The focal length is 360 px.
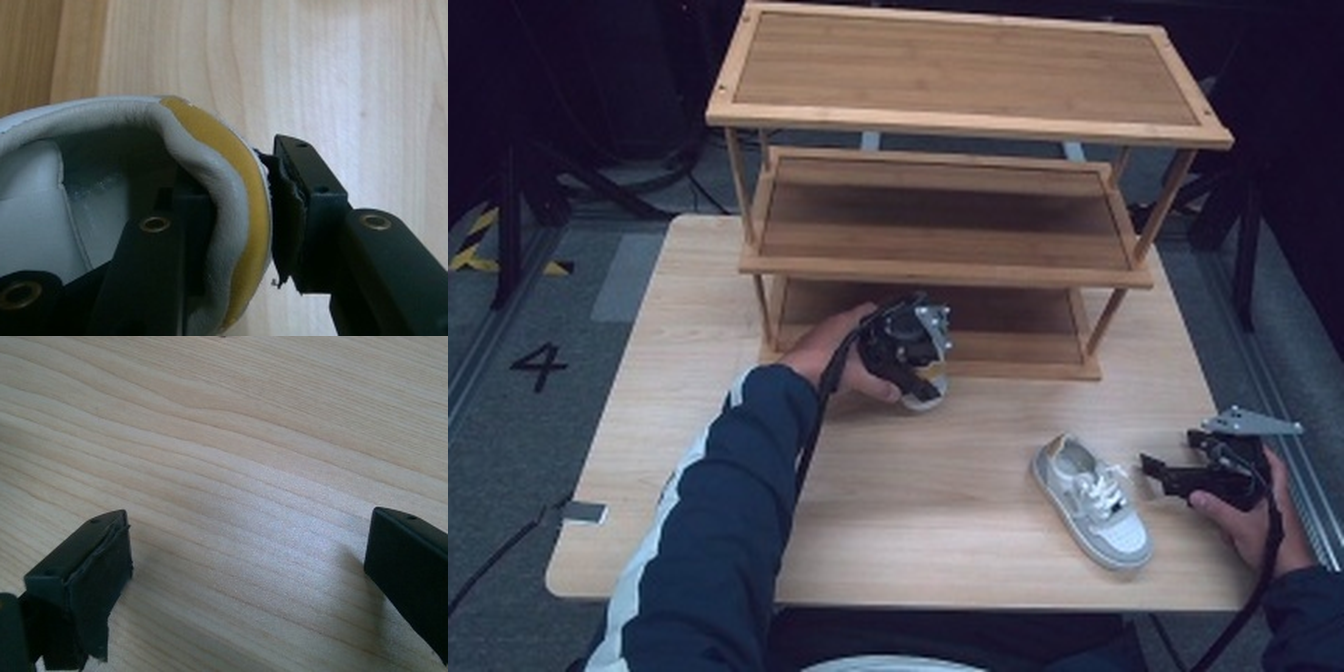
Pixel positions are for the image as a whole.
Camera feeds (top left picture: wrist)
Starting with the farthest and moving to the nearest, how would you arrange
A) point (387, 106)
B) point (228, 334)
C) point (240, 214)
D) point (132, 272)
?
point (387, 106) > point (228, 334) > point (240, 214) > point (132, 272)

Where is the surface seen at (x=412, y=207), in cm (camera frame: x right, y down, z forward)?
(9.2, 2.0, 17.6)

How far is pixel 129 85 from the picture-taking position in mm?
189

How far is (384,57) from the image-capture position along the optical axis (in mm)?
193

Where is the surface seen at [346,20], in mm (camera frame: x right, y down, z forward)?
(66, -79, 197)

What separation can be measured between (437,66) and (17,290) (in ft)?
0.692

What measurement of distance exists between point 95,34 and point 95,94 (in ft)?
0.113

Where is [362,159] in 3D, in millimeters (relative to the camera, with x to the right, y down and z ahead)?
(69, -4, 181)

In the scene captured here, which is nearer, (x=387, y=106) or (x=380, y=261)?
(x=380, y=261)

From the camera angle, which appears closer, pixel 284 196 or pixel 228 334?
pixel 284 196

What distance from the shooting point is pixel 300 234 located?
8.4cm

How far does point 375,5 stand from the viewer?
0.199 metres

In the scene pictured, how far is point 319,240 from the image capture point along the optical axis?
0.274 feet

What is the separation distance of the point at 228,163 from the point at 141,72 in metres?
0.123

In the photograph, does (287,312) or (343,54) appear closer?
(287,312)

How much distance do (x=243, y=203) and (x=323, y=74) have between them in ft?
0.427

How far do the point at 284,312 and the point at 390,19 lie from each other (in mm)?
163

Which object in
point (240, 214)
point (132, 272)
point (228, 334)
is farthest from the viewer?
point (228, 334)

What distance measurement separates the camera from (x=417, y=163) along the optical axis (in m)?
0.181

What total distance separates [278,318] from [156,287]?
0.122 metres

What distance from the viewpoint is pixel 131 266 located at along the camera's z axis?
2.53 inches

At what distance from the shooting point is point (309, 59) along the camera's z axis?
0.193 m

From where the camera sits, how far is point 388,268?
0.064 m
